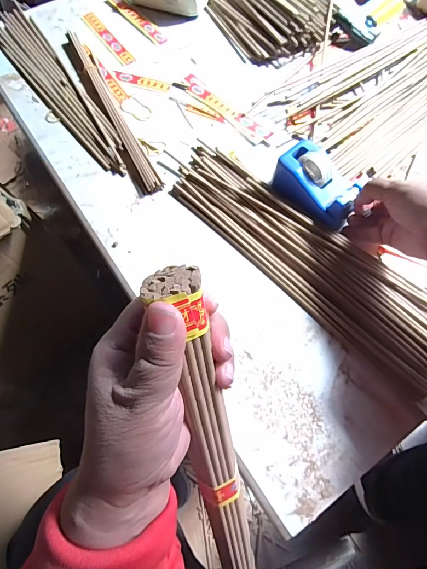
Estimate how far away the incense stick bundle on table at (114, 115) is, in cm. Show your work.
Opposite edges: (67, 31), (155, 193)
Physical span: about 25.2 cm
Span in pixels = sqrt((155 - 67)^2 + (193 - 31)^2) = 184 px
Focal length: about 350 px
Distance from the camera = focal length * physical span / span in pixels = 350 * 25.2 / 184 = 47.9 cm
